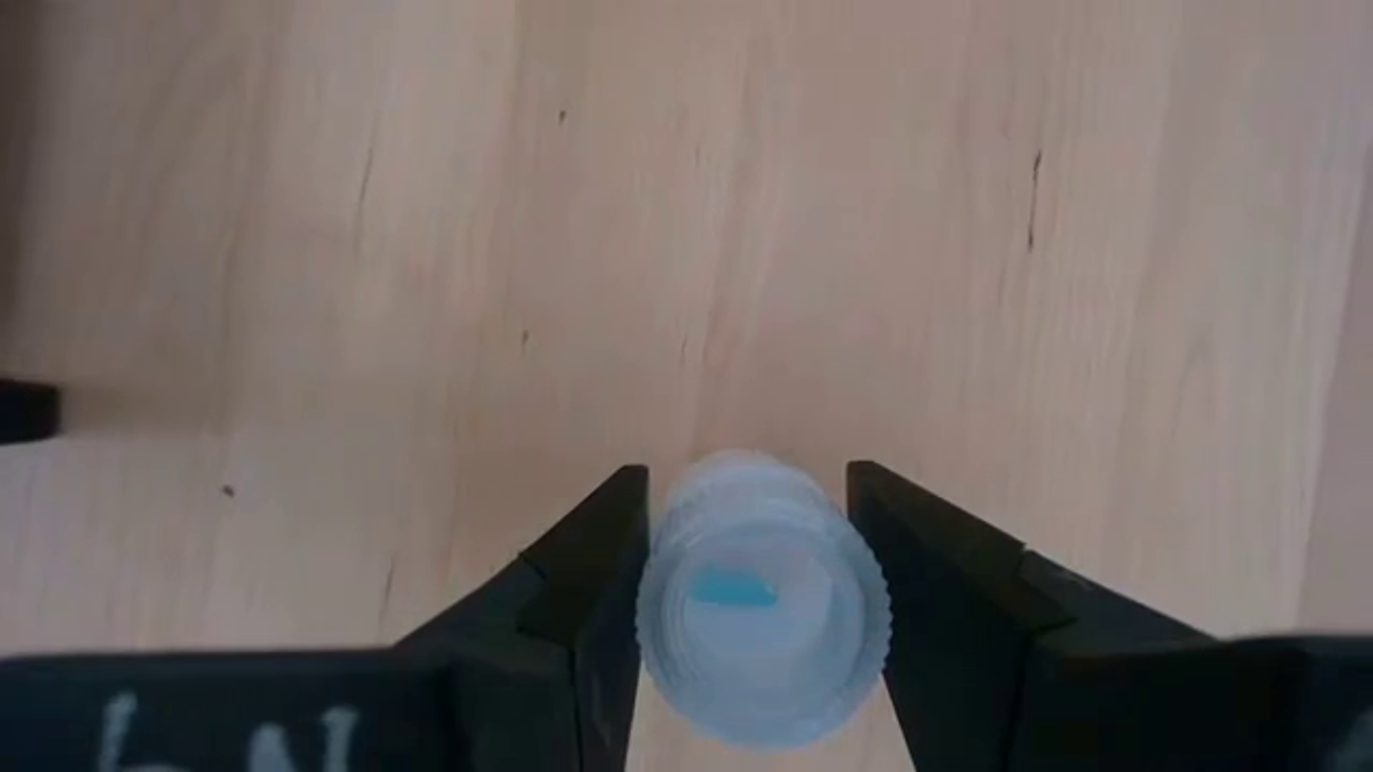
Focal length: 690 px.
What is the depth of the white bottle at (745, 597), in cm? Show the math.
Physical span: about 3.1 cm
Edge pixels: (647, 565), (887, 645)
Span in the image = sqrt((887 - 647)^2 + (645 - 565)^2) = 253 px
Distance from the camera = focal length * physical span / span in the image = 690 * 3.1 / 253 = 8.5 cm
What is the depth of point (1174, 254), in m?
0.150
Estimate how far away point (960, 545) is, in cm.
7.6
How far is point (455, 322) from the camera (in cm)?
14.1
